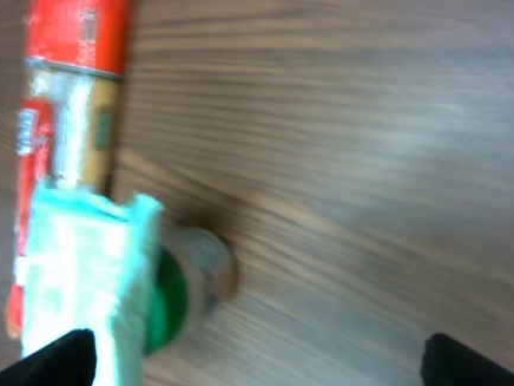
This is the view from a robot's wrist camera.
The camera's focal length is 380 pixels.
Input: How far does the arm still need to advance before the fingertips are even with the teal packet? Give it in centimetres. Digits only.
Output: 7.8
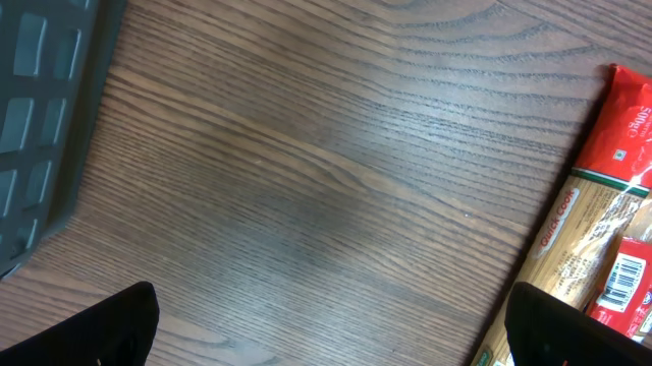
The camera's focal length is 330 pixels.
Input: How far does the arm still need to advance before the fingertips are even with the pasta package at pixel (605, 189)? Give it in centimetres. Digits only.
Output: 10.2
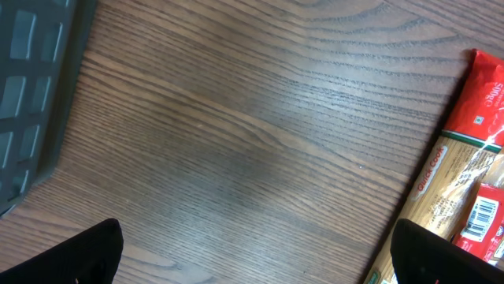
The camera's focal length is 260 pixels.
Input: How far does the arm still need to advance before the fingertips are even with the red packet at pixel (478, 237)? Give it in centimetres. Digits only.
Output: 6.8
